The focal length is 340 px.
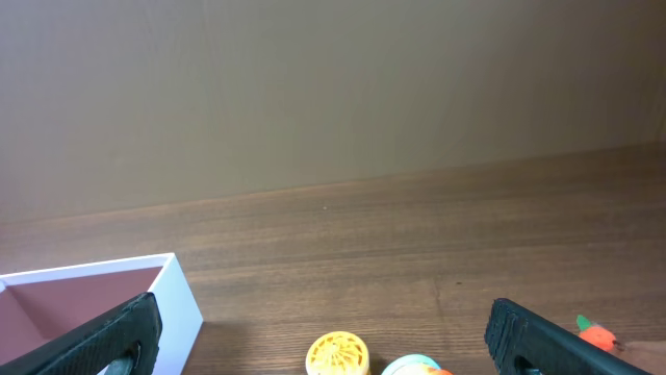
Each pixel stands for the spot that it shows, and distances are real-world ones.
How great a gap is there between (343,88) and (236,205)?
28.1 cm

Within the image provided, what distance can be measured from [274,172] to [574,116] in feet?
1.721

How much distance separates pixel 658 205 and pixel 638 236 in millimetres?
87

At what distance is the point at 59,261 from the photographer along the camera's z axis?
52.8cm

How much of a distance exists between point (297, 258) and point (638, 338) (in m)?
0.341

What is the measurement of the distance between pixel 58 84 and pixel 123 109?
0.365 ft

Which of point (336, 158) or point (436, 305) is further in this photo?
point (336, 158)

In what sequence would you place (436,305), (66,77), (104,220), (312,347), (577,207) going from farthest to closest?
(104,220) → (66,77) → (577,207) → (436,305) → (312,347)

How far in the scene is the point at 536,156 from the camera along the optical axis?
592mm

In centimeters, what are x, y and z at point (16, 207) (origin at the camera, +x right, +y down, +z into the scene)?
(-65.1, 4.5, 69.4)

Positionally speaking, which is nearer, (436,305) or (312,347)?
(312,347)

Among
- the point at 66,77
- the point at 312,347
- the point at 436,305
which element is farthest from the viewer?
the point at 66,77

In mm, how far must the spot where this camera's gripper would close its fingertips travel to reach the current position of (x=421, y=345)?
242

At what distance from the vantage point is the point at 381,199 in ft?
1.815

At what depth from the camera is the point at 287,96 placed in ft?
1.854

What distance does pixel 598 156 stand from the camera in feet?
1.862

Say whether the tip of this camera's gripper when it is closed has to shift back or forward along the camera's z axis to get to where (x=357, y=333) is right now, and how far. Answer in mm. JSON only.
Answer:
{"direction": "forward", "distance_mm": 224}

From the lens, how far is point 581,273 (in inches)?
13.56

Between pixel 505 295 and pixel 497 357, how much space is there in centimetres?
28.4

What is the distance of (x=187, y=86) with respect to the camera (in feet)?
1.858

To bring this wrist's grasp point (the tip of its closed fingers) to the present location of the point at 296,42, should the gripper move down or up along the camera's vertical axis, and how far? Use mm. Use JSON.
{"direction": "up", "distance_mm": 260}

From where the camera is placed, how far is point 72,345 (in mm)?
64

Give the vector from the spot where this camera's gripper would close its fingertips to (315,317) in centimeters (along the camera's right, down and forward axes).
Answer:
(-1.4, 9.9, 25.1)

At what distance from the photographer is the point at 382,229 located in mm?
473

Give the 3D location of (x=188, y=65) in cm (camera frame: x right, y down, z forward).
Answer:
(-23.1, -19.8, 55.0)

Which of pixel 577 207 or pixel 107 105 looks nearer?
pixel 577 207

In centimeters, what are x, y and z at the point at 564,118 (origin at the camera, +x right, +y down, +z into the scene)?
(39.2, -11.4, 55.9)
